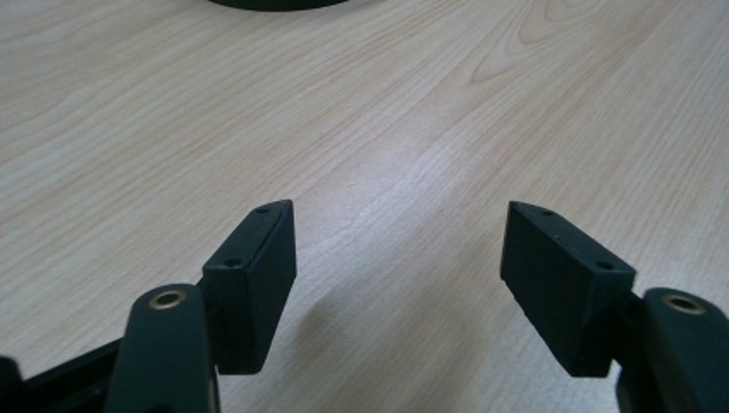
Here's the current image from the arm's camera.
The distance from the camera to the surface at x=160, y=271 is 12.2 cm.
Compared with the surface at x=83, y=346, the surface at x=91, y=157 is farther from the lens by 4.1 cm.
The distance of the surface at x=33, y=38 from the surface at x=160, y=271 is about 16.8 cm.
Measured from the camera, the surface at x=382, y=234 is 13.0 cm away.
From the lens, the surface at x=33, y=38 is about 19.4 cm away.
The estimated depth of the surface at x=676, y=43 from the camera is 19.6 cm.
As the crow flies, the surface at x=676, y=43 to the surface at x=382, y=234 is 19.7 cm.
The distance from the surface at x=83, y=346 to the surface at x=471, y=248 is 12.4 cm.
